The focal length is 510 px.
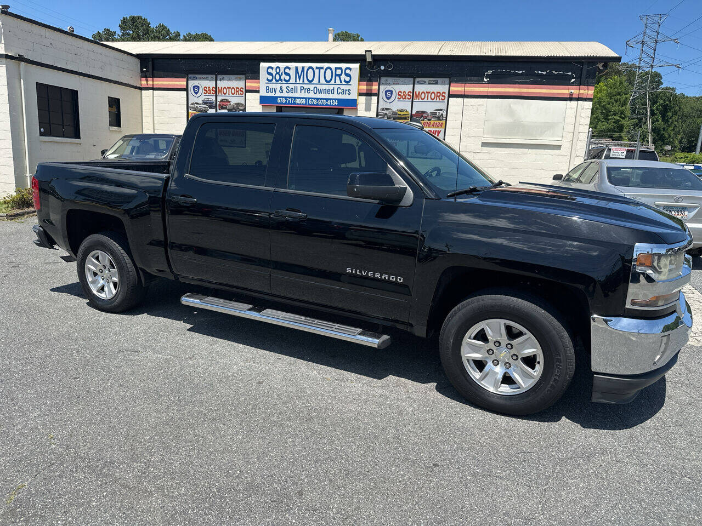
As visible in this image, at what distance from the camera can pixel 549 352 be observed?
10.7 feet

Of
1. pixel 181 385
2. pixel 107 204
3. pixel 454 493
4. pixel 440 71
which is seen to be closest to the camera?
pixel 454 493

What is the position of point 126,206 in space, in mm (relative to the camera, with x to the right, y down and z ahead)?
(-2126, -532, 4836)

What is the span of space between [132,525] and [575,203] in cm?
333

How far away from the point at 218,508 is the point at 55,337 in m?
2.96

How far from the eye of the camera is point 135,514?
2.47 metres

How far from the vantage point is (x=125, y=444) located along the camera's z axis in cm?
303

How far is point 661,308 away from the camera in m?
3.18

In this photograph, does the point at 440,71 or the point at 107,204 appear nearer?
the point at 107,204

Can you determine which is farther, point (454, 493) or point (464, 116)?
point (464, 116)

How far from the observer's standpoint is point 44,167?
17.7 ft

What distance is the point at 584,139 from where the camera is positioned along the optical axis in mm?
16281

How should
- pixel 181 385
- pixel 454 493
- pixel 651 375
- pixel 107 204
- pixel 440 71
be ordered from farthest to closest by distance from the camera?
1. pixel 440 71
2. pixel 107 204
3. pixel 181 385
4. pixel 651 375
5. pixel 454 493

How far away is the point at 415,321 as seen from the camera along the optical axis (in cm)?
373

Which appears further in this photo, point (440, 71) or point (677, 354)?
point (440, 71)

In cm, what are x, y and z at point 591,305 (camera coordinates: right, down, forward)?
(148, 26, 314)

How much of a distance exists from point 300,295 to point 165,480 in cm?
179

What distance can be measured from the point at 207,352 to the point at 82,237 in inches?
90.1

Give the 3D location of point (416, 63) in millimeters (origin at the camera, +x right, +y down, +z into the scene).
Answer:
(2191, -6684, 17078)

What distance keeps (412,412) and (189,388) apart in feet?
5.33

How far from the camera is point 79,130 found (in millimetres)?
15828

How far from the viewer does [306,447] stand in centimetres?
305

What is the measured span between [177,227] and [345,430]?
8.08ft
